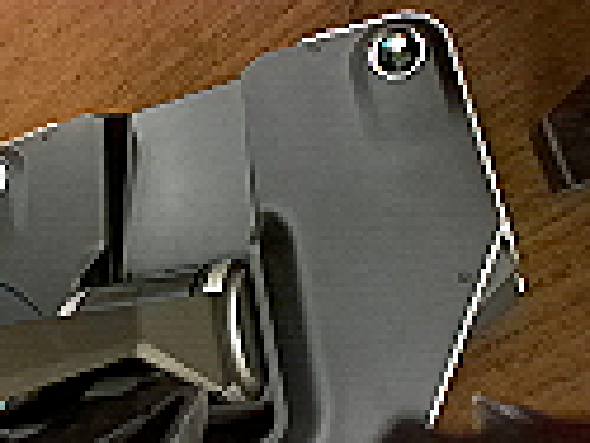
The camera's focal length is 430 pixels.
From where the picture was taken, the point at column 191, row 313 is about 31.3 cm away.
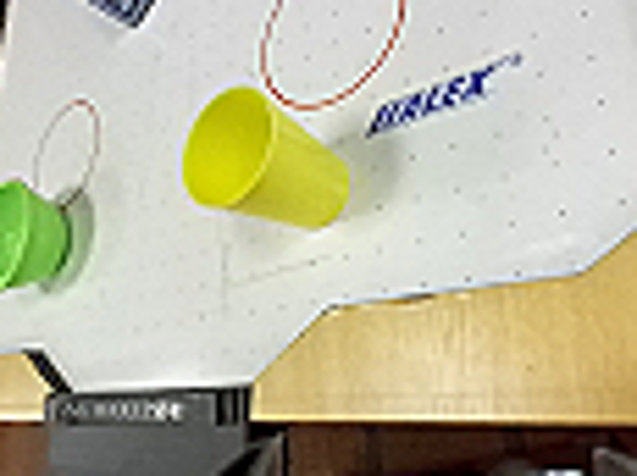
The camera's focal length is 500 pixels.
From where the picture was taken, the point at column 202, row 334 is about 38.4 cm away.
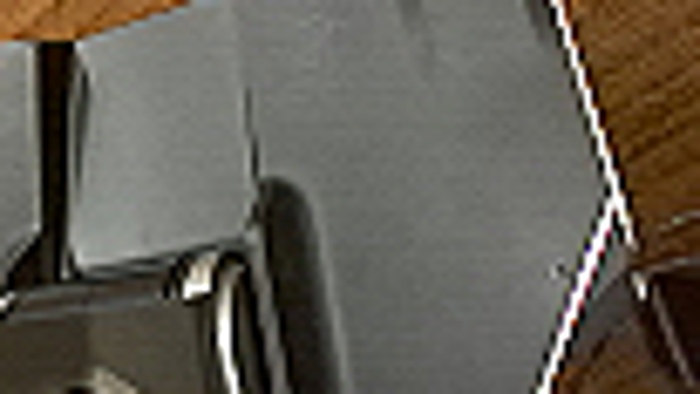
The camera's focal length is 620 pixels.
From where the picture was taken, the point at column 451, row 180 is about 42.6 cm away.
